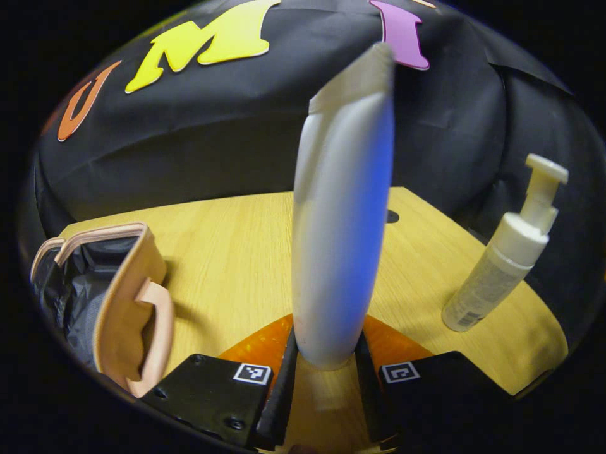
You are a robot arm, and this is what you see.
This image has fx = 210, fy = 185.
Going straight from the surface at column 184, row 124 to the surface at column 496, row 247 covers 50.0 centimeters.
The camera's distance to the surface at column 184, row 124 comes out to 30.8 centimeters.
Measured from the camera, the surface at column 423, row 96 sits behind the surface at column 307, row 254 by 25.6 centimeters.
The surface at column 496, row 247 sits 8.7 centimeters from the camera.
